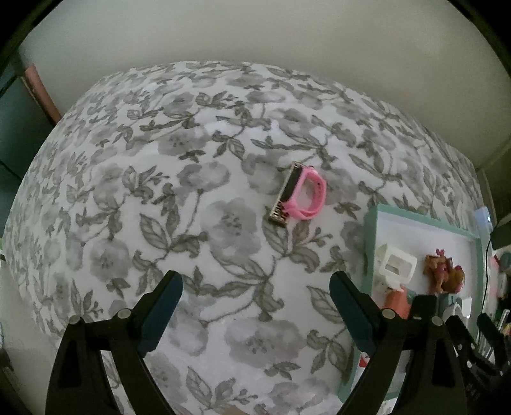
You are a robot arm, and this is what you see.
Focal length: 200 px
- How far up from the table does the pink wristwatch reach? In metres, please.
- I'd say 0.037 m.
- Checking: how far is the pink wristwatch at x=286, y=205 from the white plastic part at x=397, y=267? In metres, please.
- About 0.145 m.
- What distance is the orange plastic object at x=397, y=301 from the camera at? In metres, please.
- The depth is 0.160 m.
